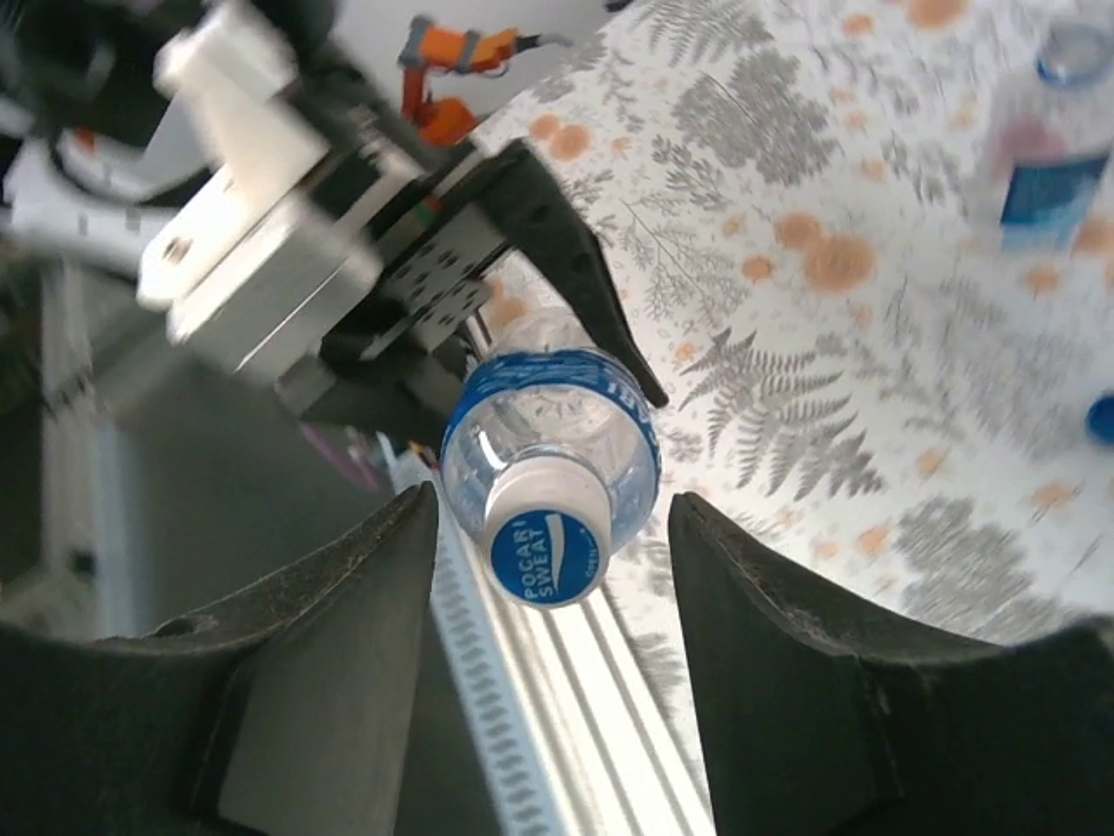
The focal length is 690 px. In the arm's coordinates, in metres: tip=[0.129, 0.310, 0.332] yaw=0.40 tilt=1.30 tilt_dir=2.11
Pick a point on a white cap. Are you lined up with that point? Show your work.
White cap: at (547, 530)
Going straight down, the gripper lands at: (553, 503)
Error right in the image ≈ -0.001 m
Error up in the image ≈ -0.006 m
Image right, in the arm's axes = (cos(yaw), sin(yaw)) = (cos(0.40), sin(0.40)) = (0.921, 0.389)
Image up, in the arm's axes = (-sin(yaw), cos(yaw)) = (-0.389, 0.921)
Move = error right × image right + error up × image up = -0.001 × (0.921, 0.389) + (-0.006) × (-0.389, 0.921) = (0.001, -0.006) m
Target = tip + move = (0.129, 0.310) + (0.001, -0.006) = (0.130, 0.304) m
Length of the move = √(0.001² + (-0.006)²) = 0.006 m
Lined up (within 0.02 m)? 0.006 < 0.02, so yes
